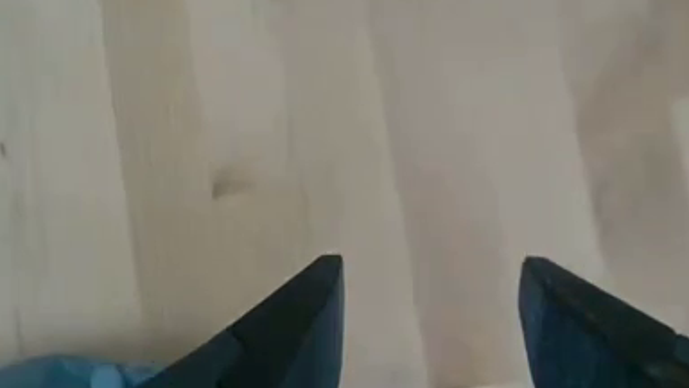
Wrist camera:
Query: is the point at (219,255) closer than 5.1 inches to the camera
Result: No
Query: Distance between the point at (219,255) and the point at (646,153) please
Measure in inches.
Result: I'd say 9.0 inches.
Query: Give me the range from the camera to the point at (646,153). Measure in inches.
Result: About 11.2 inches.
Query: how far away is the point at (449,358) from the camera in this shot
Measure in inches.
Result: I'd say 11.6 inches.
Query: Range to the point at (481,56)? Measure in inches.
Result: It's about 11.8 inches away.
